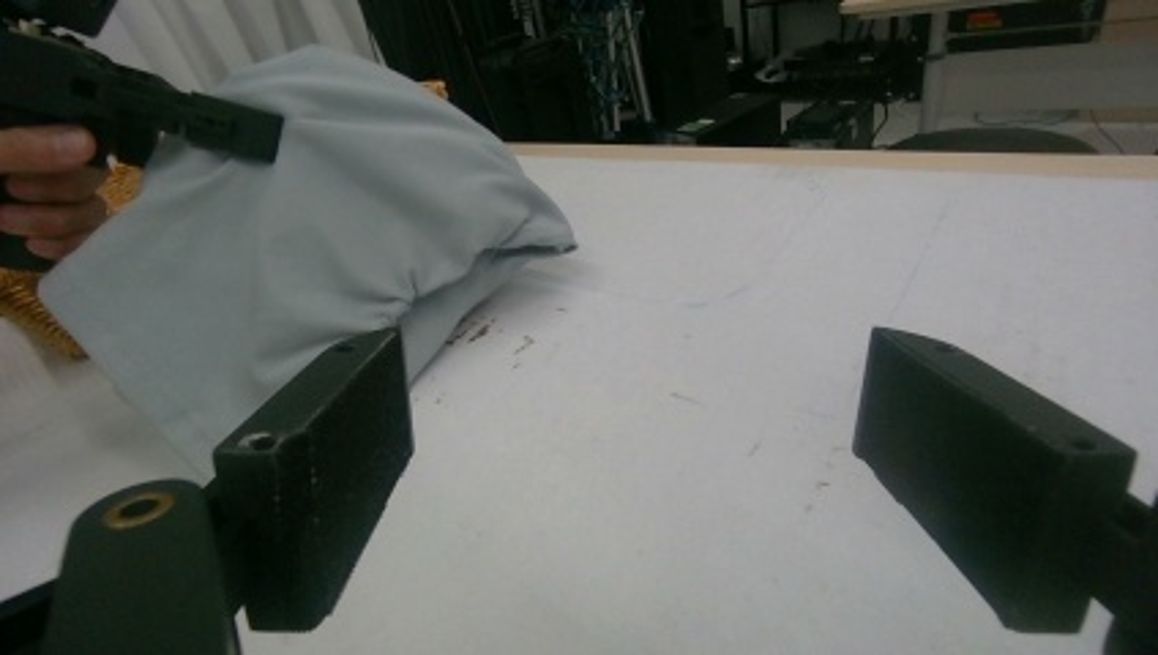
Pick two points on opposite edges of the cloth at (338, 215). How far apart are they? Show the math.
Actual span ≈ 21.5 cm
Edges: (126, 397), (458, 113)
Apparent span = sqrt((458 - 126)^2 + (397 - 113)^2) = 437 px
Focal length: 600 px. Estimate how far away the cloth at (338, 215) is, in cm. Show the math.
Depth = focal length * actual span / apparent span = 600 * 21.5 / 437 = 29.5 cm
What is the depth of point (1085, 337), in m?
0.234
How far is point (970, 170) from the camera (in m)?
0.383
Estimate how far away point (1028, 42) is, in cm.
141.6
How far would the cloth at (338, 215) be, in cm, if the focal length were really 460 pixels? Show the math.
Depth = focal length * actual span / apparent span = 460 * 21.5 / 437 = 22.6 cm
